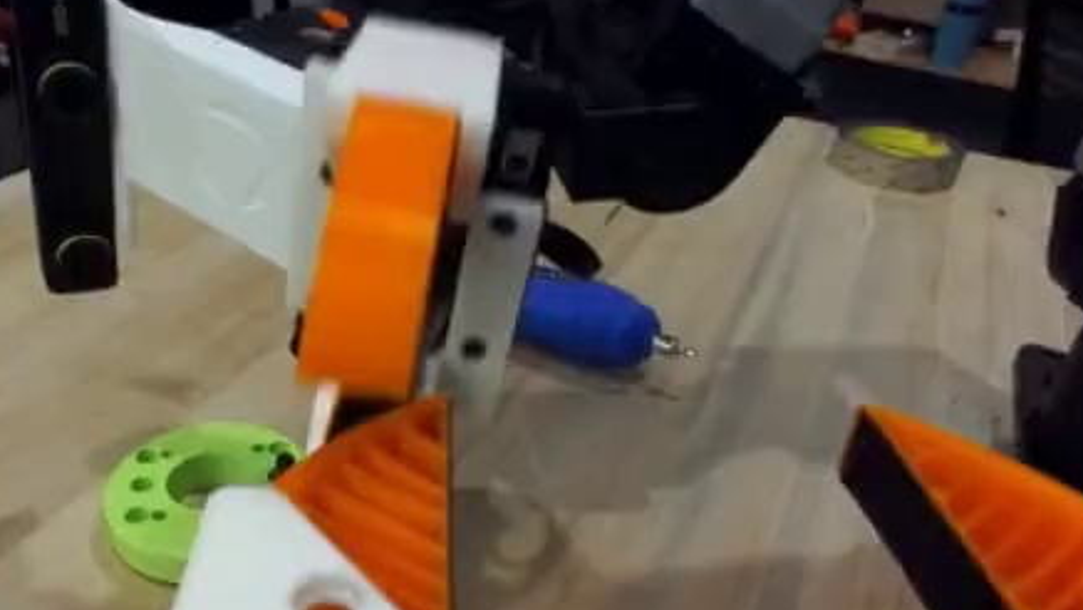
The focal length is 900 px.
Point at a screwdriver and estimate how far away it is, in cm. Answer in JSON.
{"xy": [586, 321], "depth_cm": 49.2}
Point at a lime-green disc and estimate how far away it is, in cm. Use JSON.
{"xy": [201, 457], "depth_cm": 40.5}
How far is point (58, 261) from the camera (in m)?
0.33
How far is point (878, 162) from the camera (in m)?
0.76
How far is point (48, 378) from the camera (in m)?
0.48
